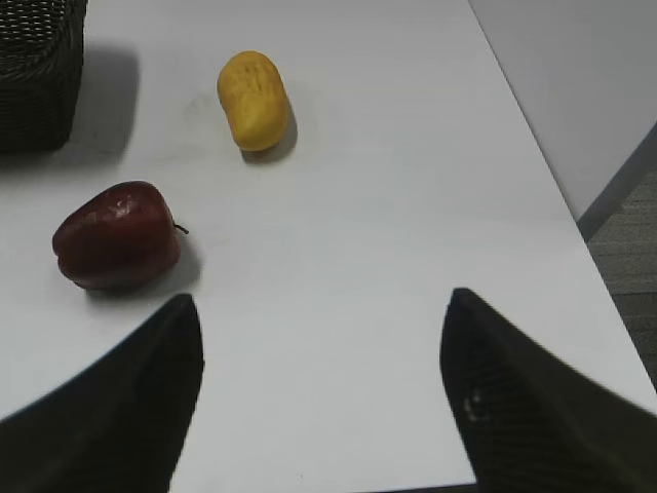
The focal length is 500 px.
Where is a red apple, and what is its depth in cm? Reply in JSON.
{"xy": [116, 236], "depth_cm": 35.2}
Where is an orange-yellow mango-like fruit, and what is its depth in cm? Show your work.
Location: (252, 100)
Endpoints: (225, 111), (284, 89)
Size in the image = √((284 − 225)² + (111 − 89)²) = 63 px
Actual size ≈ 6.0 cm
Depth = focal length × actual size ÷ size in the image = 500 × 6.0 ÷ 63 = 47.6 cm
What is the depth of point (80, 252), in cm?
35.3
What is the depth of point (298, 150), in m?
0.499
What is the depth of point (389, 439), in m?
0.326
